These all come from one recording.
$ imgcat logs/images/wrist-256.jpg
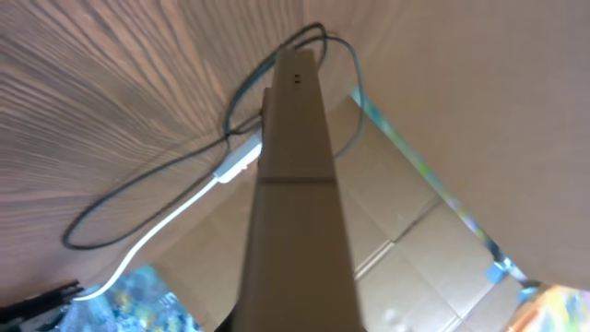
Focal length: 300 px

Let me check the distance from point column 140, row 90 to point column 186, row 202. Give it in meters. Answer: 0.376 m
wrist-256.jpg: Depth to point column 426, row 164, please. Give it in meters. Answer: 0.935 m
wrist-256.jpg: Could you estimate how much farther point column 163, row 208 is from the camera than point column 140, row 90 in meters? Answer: 0.286 m
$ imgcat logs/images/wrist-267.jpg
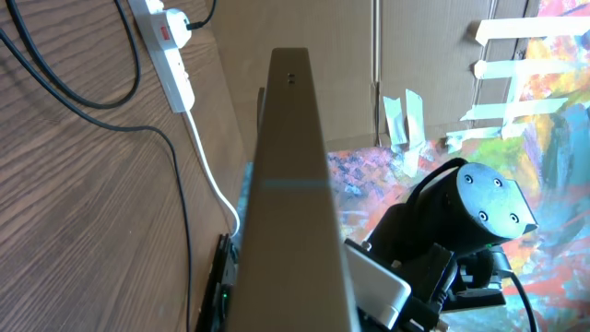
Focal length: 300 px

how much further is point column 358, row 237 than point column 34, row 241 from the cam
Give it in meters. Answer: 1.057 m
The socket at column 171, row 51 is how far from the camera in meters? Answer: 0.457 m
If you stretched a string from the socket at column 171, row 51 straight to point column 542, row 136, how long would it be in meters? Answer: 1.198 m
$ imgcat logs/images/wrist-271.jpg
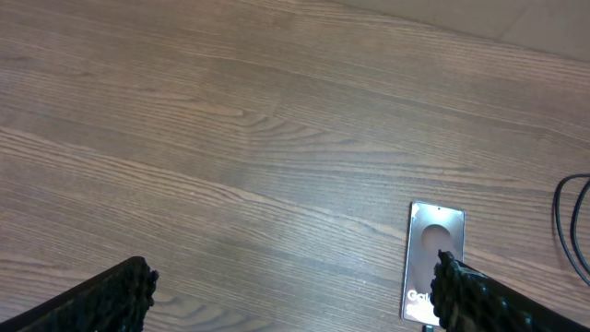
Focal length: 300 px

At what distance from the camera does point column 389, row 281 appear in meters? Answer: 0.415 m
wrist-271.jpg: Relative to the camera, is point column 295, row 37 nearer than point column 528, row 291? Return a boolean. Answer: false
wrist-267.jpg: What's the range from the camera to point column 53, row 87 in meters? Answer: 0.265 m
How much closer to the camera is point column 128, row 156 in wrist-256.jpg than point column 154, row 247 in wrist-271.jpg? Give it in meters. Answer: 0.133 m
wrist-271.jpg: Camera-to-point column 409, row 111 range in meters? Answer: 0.491 m
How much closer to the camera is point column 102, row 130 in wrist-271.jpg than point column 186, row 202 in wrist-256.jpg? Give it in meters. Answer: 0.102 m
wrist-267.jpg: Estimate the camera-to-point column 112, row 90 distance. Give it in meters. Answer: 0.347 m
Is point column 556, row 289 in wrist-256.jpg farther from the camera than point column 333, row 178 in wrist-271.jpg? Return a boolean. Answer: true
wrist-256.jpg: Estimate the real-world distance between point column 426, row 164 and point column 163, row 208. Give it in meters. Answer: 0.768 m
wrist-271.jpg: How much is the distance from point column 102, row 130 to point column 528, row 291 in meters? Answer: 0.672 m
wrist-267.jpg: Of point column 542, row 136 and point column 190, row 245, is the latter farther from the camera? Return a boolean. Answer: false
